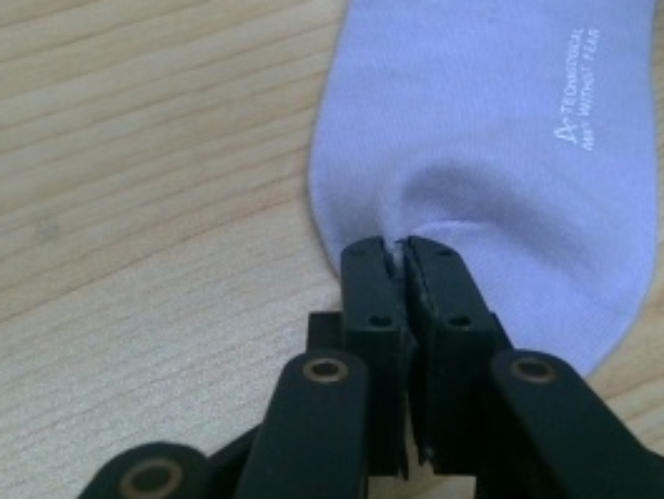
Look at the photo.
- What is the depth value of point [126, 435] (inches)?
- 4.0in
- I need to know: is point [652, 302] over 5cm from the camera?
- yes
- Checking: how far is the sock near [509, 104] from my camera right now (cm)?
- 12.0cm
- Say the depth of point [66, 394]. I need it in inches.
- 4.1in
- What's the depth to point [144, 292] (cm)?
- 11.3cm
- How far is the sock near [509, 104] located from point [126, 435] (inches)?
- 4.1in
